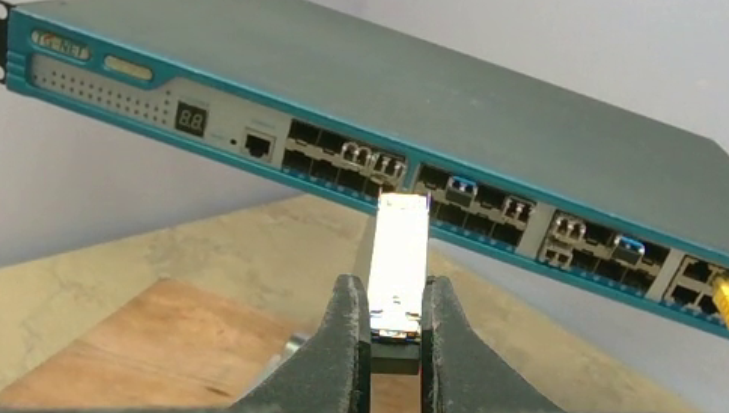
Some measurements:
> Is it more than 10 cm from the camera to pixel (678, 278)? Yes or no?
yes
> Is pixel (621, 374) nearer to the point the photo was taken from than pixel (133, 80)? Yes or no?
no
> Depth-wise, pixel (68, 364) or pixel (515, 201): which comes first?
pixel (515, 201)
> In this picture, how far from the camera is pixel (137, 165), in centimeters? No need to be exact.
81
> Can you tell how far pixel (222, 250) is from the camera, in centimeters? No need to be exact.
81
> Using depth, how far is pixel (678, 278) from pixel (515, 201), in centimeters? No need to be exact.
9
